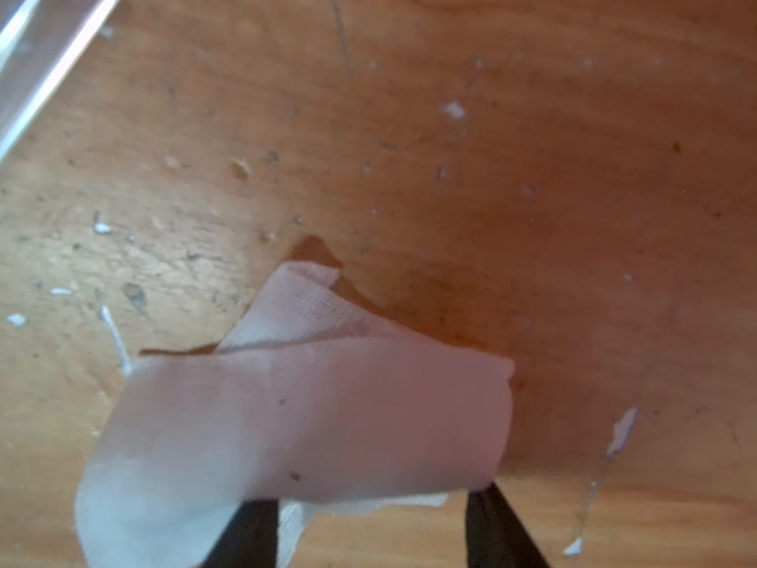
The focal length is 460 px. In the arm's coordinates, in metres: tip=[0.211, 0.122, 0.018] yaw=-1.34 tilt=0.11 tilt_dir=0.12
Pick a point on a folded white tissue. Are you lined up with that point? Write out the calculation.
Folded white tissue: pixel (300, 419)
Going straight down, the gripper lands at: (377, 464)
Gap right in the image ~ -0.014 m
Gap up in the image ~ 0.022 m
Image right, in the arm's axes = (cos(yaw), sin(yaw)) = (cos(-1.34), sin(-1.34)) = (0.229, -0.973)
Image up, in the arm's axes = (-sin(yaw), cos(yaw)) = (0.973, 0.229)
Move = gap right * image right + gap up * image up = -0.014 * (0.229, -0.973) + 0.022 * (0.973, 0.229) = (0.018, 0.019) m
New position = tip + move = (0.211, 0.122) + (0.018, 0.019) = (0.229, 0.141) m
Distance to move = sqrt(0.018**2 + 0.019**2) = 0.026 m
Lined up (within 0.02 m)? 0.026 >= 0.02, so no
